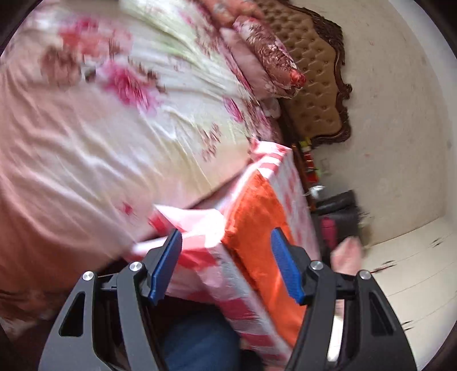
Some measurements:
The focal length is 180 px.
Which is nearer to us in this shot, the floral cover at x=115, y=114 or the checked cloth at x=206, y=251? the checked cloth
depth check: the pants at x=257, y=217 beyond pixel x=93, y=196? yes
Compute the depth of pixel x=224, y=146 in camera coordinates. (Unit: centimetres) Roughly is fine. about 51 centimetres
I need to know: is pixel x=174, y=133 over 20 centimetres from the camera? yes
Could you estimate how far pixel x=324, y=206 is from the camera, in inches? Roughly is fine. about 55 inches
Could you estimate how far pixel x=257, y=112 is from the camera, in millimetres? about 961 millimetres
